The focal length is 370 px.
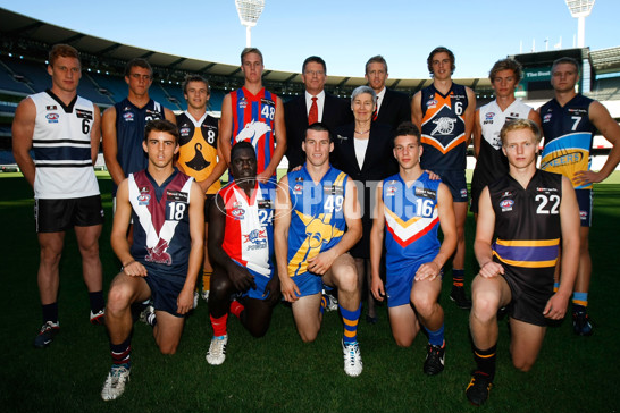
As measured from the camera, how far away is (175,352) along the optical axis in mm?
3089

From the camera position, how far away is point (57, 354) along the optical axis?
3.03 metres

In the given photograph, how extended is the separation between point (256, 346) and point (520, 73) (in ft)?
12.2

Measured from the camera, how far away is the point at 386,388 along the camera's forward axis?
2.56 metres

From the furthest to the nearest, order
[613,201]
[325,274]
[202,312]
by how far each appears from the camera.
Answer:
[613,201] → [202,312] → [325,274]

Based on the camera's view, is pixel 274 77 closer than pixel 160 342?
No

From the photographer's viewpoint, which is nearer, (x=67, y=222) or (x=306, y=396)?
(x=306, y=396)

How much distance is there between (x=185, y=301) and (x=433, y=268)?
192cm

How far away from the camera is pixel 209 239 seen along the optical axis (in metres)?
3.30

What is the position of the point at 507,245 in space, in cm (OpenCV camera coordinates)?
(147, 29, 276)

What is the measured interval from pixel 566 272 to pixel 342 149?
7.00 ft

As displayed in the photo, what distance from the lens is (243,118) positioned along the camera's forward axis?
4.21 metres

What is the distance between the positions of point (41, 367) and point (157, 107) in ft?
8.38

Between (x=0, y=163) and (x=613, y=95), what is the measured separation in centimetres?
6439

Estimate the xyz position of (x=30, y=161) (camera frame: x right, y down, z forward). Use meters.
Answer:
(-2.52, -0.41, 3.45)

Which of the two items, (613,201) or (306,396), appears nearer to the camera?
(306,396)

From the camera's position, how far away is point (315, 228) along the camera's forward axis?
340cm

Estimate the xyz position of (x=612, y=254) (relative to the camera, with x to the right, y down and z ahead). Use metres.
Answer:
(4.80, 0.76, 5.81)

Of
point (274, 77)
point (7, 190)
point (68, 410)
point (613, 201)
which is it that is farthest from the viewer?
point (274, 77)

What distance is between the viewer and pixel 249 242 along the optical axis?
344 centimetres

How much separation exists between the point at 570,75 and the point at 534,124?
1560mm

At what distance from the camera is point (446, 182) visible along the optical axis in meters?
4.02

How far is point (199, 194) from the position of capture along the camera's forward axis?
10.1ft
